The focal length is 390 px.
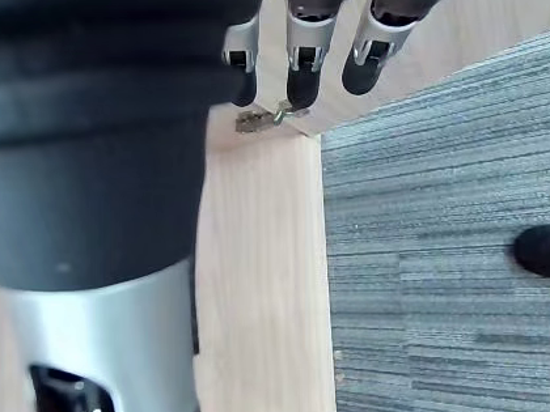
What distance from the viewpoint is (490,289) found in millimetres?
553

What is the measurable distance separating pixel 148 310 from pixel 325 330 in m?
0.61

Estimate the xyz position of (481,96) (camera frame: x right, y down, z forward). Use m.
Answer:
(0.291, -0.157, 0.579)

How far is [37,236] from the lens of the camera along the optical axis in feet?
0.17

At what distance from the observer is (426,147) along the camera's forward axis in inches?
24.05

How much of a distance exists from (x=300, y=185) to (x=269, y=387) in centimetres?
32.5

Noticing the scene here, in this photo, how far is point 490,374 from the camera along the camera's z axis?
1.783ft

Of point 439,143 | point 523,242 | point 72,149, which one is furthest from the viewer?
point 439,143

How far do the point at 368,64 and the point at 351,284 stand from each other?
521mm

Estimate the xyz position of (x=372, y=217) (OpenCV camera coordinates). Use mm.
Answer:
(154, 18, 640)

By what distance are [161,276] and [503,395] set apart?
24.10 inches

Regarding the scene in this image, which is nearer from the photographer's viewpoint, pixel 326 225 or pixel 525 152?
pixel 525 152

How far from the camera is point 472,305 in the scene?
0.56m

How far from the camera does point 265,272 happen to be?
0.65 meters

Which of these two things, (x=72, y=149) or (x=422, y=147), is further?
(x=422, y=147)

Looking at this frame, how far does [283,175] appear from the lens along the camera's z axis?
0.65 metres

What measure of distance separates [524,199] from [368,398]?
14.18 inches

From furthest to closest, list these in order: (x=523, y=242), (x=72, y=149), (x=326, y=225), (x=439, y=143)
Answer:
1. (x=326, y=225)
2. (x=439, y=143)
3. (x=523, y=242)
4. (x=72, y=149)

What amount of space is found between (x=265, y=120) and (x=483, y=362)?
438 millimetres

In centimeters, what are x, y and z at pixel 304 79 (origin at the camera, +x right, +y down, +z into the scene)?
(1.4, -6.2, 19.3)

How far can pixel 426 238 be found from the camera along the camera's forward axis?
59.9cm

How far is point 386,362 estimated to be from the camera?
23.95 inches

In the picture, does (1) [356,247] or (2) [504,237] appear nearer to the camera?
(2) [504,237]
